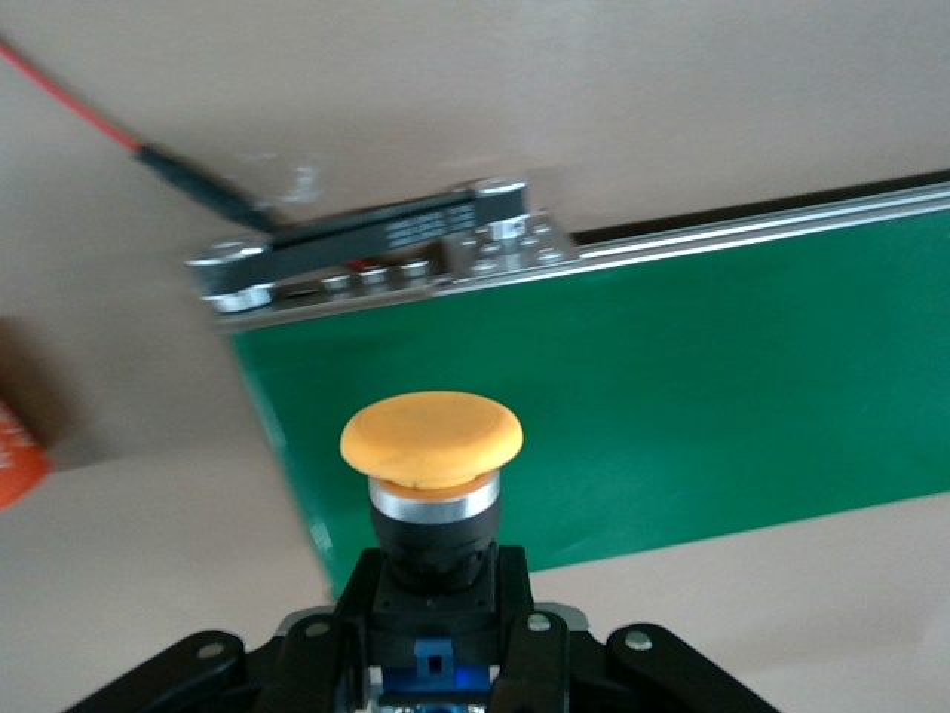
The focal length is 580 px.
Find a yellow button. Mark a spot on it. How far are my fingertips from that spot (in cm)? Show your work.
Where the fingertips would meet: at (443, 580), depth ≈ 16.4 cm
Yellow button: at (423, 438), depth ≈ 12.7 cm
Forward = object depth - fingertip depth = 12.7 - 16.4 = -3.7 cm
Right of the fingertips ≈ -0.2 cm
Down from the fingertips ≈ -4.6 cm
Distance = √(forward² + right² + down²) = √((-3.7)² + (-0.2)² + (-4.6)²) = 5.9 cm
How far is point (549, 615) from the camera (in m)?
0.119
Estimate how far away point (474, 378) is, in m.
0.222
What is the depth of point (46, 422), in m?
0.287
